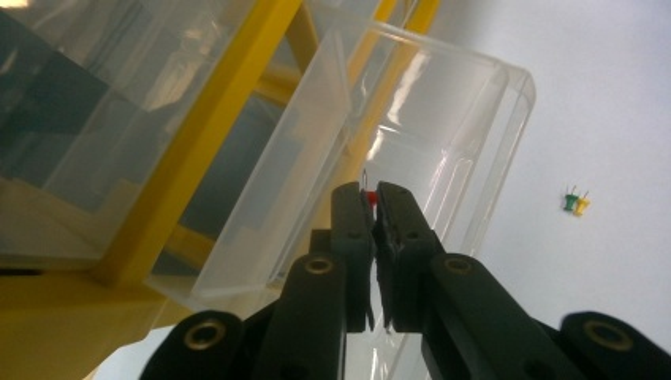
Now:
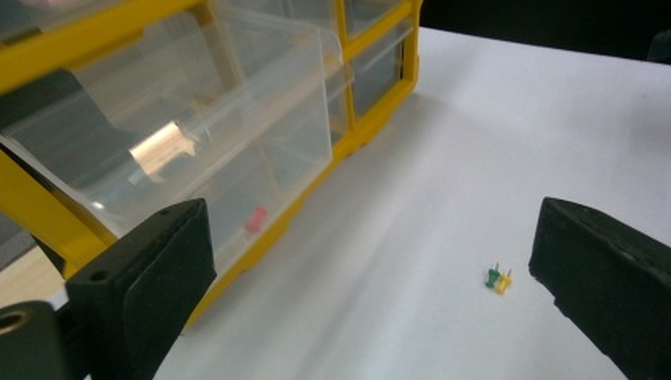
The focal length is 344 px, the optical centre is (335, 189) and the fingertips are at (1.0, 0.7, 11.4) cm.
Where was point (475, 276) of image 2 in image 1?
[553, 201]
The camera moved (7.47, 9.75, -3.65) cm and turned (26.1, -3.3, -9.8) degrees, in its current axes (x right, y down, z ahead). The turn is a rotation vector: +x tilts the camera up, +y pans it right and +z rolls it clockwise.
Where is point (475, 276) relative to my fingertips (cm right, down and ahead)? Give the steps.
Match in image 1: (553, 201)
Lens distortion: small
Without the rotation = (553, 201) rotated by (-26.1, 3.3, 9.8) degrees = (600, 427)
Shift in y = 427 - 276 = 151 px
Pixels from centre = 427 - 189 = 238 px
Depth = (focal length * move down - pixels from centre * move ahead) / shift = (344 * 9.75 - 238 * (-3.65)) / 151 = (3354 - (-868.7)) / 151 = 4222.7 / 151 = 28.0 cm
Right of the camera = (x - centre x) * depth / focal length = (475 - 335) * 28.0 / 344 = 11.4 cm
Down from the camera = (y - centre y) * depth / focal length = (276 - 189) * 28.0 / 344 = 7.1 cm
Offset = (right, down, depth) - fingertips = (11.4, 7.1, 28.0) - (1.0, 0.7, 11.4) = (10.4, 6.4, 16.6) cm
Between the fingers? no
